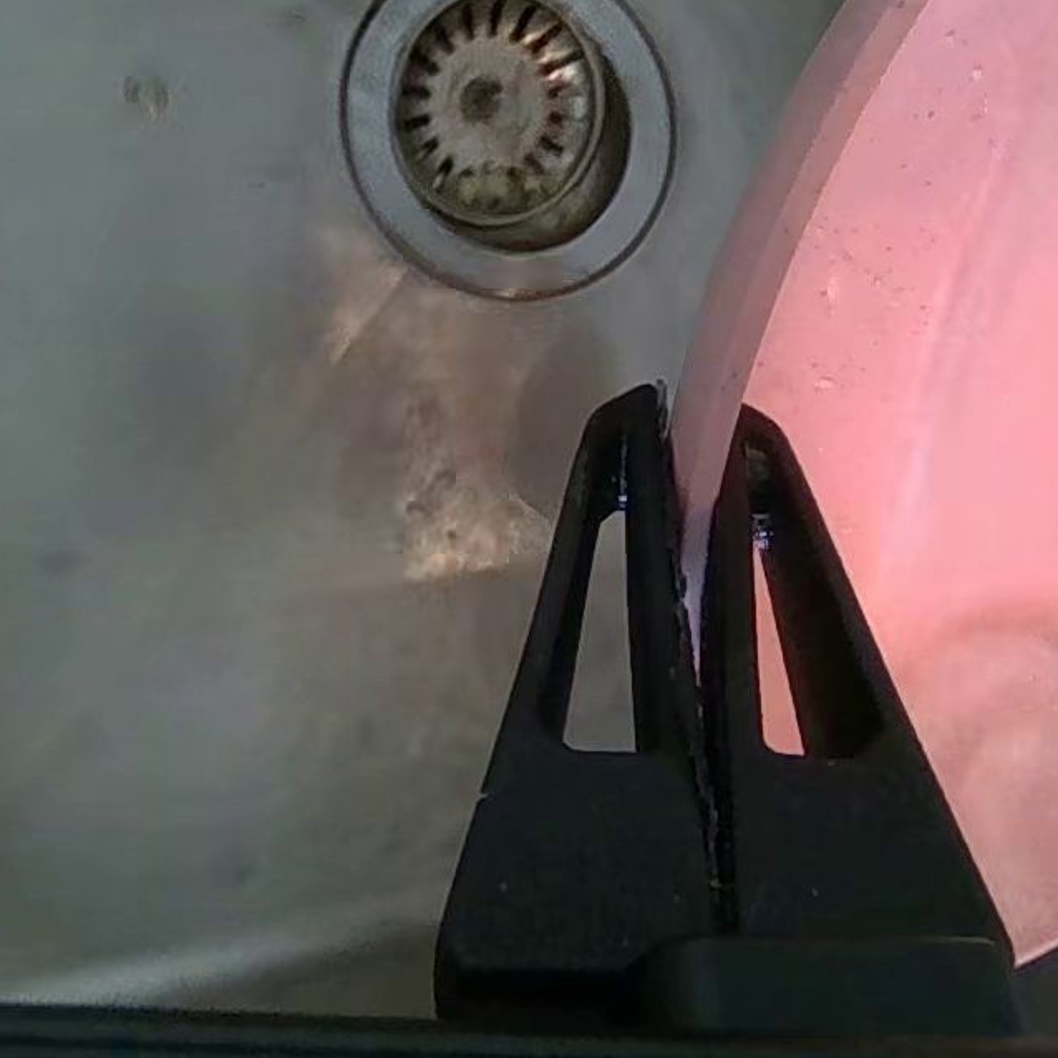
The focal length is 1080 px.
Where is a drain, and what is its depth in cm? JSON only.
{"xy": [506, 101], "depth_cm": 38.7}
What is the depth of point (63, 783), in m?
0.333
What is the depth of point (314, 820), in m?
0.363
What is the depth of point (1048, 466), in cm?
17.7
